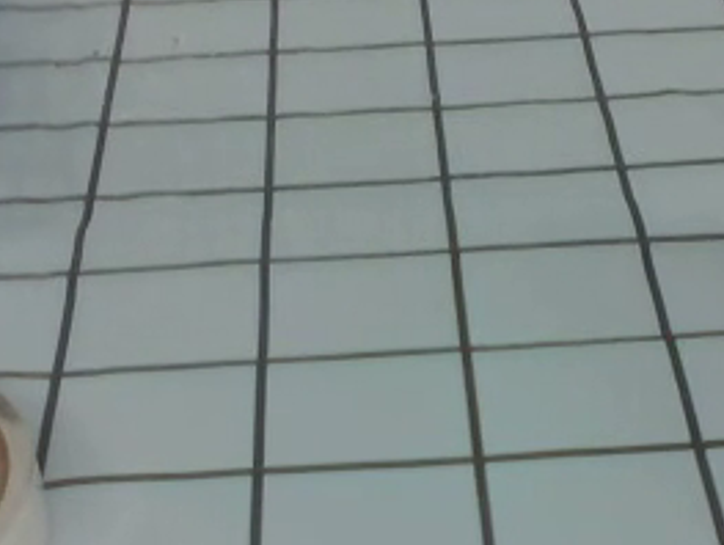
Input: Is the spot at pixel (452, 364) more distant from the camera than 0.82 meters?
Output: no
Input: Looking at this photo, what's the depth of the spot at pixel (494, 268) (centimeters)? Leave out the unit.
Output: 41.3
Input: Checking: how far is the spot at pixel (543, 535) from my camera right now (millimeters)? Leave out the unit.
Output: 333
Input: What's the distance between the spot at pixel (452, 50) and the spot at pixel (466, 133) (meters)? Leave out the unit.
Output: 0.049
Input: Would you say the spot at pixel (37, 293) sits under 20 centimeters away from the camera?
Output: no
